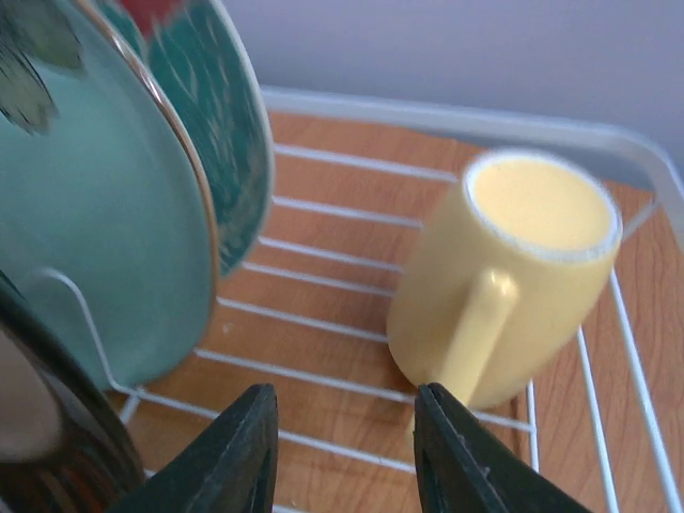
- If the gripper travels 14 cm the way it's pointing, do its fingertips pass the point level with the teal flower at column 36, row 31?
- Yes
- Getting the mug at column 507, row 271 to the mint-green plate at column 105, row 200 means moving it which way on screen, right or left?
- Left
- Say right or left: where are the gripper jaws relative to the teal flower at column 36, row 31 in the photo?
- Right
- In the image, is the mug at column 507, row 271 up or down from the teal flower at column 36, row 31?
- Down
